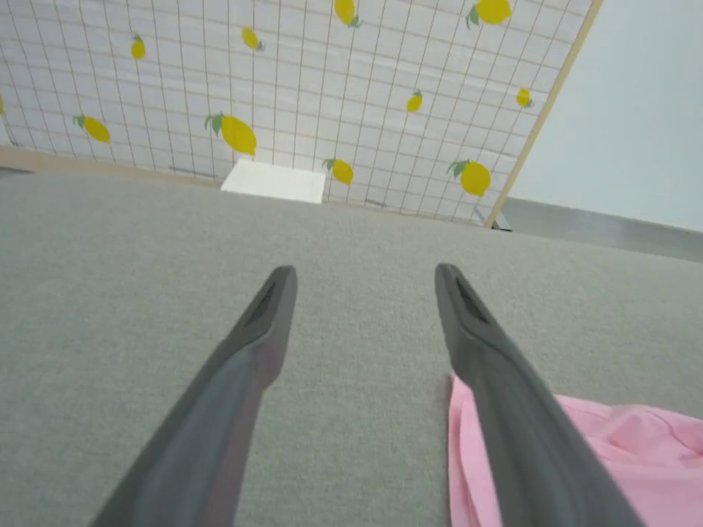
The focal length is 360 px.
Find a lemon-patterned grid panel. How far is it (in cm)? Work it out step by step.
Pixel: (251, 96)
Opposite edges: (4, 111), (541, 111)
Size in the image = 541 - 4 = 537 px
Physical size ≈ 122.3 cm
Depth = focal length * physical size / size in the image = 360 * 122.3 / 537 = 82.0 cm
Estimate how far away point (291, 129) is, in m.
0.821
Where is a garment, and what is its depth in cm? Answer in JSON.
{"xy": [617, 454], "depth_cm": 21.1}
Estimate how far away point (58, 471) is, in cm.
16.8
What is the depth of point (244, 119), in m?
0.807
